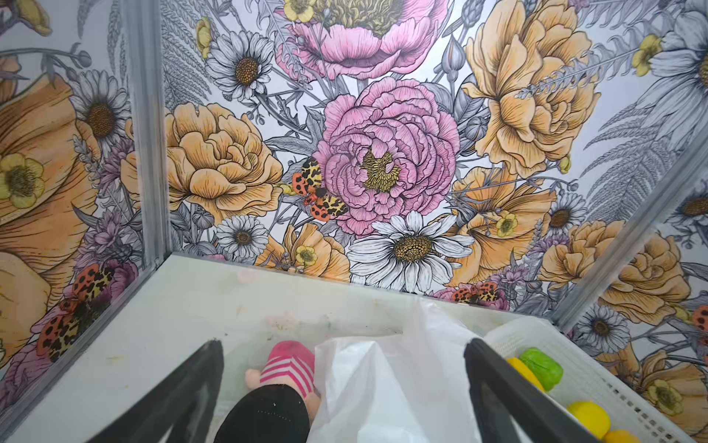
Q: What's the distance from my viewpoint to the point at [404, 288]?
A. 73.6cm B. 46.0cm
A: A
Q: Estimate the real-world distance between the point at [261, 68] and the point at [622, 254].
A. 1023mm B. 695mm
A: A
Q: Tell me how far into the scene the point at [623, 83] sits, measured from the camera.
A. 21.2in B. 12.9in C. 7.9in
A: A
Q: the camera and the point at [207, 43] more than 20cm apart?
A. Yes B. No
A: A
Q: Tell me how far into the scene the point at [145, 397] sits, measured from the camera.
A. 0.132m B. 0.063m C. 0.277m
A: B
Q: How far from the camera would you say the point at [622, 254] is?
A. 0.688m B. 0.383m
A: A
